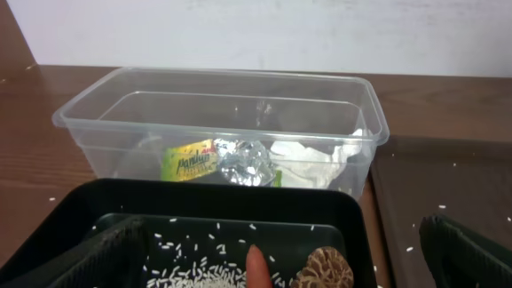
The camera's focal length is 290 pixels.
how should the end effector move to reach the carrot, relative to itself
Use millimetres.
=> left 22 mm, then down 131 mm, then forward 87 mm
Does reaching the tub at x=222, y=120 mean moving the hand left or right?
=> left
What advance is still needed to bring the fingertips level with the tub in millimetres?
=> 291 mm
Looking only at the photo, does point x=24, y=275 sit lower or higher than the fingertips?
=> lower
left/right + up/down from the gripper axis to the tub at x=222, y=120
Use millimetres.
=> left 88 mm, then down 93 mm
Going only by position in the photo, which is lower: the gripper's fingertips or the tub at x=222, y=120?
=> the gripper's fingertips
